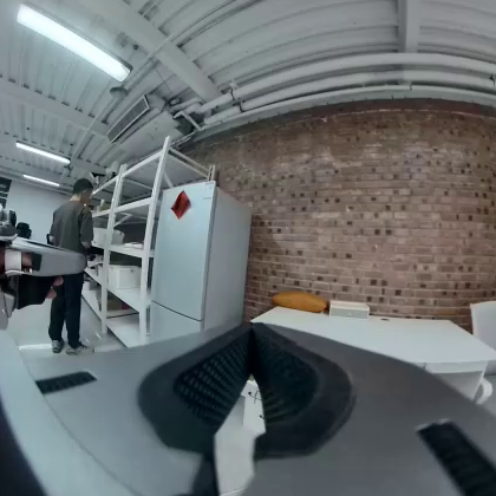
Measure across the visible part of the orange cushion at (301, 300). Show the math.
True size: about 37.4 cm
Edge pixels: (274, 296), (328, 305)
Size in pixels = sqrt((328 - 274)^2 + (305 - 296)^2) = 55 px
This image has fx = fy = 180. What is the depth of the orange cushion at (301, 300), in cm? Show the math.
Distance from the camera = focal length * true size / size in pixels = 180 * 37.4 / 55 = 122.4 cm
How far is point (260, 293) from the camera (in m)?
1.489
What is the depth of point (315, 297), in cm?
115.0
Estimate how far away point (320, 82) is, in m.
1.209
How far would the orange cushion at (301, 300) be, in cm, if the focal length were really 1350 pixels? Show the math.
Distance from the camera = focal length * true size / size in pixels = 1350 * 37.4 / 55 = 918.0 cm
